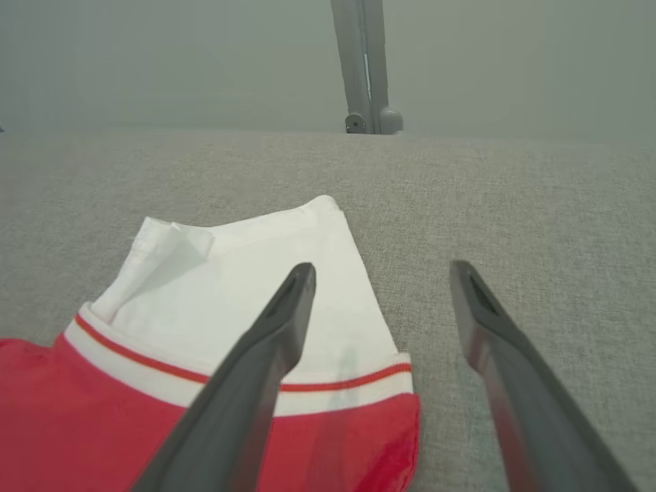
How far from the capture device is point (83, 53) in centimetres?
68.3

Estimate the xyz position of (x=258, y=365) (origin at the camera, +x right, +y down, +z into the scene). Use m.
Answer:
(-0.015, 0.026, 0.074)

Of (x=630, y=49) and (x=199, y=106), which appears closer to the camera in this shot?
(x=630, y=49)

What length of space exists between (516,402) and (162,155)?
0.34 m

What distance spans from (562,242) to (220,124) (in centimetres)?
68.3

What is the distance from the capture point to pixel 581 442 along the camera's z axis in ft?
0.17

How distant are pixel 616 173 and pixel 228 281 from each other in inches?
10.48

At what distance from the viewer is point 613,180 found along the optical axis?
0.672ft

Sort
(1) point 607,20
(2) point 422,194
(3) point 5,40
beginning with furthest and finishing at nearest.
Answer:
(3) point 5,40, (1) point 607,20, (2) point 422,194

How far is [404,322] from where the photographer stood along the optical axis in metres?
0.16

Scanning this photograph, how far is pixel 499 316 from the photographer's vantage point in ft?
0.26

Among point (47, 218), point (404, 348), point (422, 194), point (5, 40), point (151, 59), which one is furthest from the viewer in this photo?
point (5, 40)

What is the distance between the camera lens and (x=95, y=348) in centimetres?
15.8

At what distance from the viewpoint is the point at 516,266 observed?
0.544 feet

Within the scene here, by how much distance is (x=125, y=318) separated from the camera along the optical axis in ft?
0.56

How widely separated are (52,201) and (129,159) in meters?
0.07

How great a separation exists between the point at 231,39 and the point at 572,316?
0.63 meters

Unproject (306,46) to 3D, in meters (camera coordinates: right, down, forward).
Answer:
(-0.034, -0.318, 0.537)

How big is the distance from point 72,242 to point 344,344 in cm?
20.4

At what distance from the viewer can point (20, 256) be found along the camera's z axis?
0.795ft

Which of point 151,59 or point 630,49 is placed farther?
point 151,59

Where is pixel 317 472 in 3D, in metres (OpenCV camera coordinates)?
(-0.004, 0.080, 0.118)

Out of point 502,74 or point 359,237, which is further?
point 502,74
